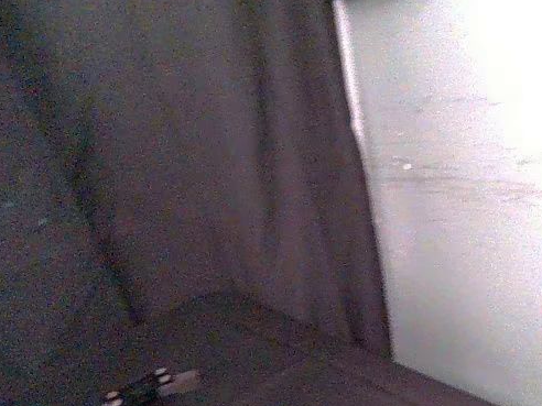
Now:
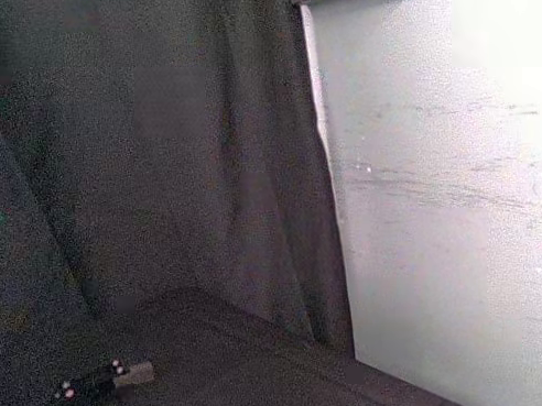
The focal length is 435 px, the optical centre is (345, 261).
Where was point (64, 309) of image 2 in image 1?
[106, 314]
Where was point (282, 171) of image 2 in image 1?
[317, 170]
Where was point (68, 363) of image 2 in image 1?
[113, 372]
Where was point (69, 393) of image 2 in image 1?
[115, 403]
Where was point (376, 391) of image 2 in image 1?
[425, 398]
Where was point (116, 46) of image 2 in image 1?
[151, 50]
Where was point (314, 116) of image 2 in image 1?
[349, 113]
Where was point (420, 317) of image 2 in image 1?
[462, 318]
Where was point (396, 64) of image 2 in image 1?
[435, 55]
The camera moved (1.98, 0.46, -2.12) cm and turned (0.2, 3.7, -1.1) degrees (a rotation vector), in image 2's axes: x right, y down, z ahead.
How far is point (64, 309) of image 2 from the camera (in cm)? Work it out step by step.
Match in image 1: (106, 314)
Lens distortion: small
Without the rotation = (106, 314) rotated by (-0.2, -3.7, 1.1) degrees = (67, 313)
Shift in y = 313 - 309 = 4 px, too small to triangulate
Estimated depth ≈ 73.3 cm
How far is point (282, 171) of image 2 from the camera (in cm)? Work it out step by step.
Match in image 1: (317, 170)
Lens distortion: small
Without the rotation = (317, 170) rotated by (-0.2, -3.7, 1.1) degrees = (290, 170)
Shift in x = 290 - 282 = 8 px, too small to triangulate
Estimated depth ≈ 85.6 cm
